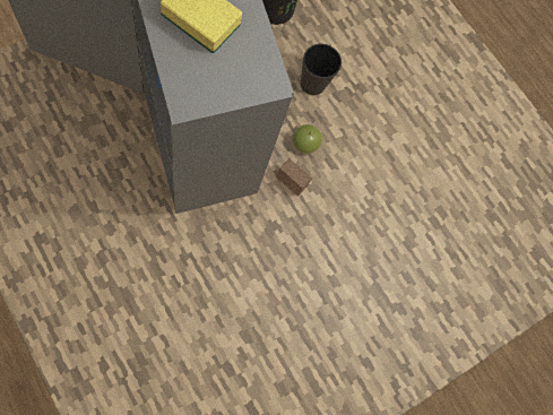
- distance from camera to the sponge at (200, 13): 88 cm
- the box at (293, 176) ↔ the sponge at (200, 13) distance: 48 cm
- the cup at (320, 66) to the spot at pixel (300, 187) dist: 28 cm
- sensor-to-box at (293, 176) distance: 130 cm
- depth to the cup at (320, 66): 140 cm
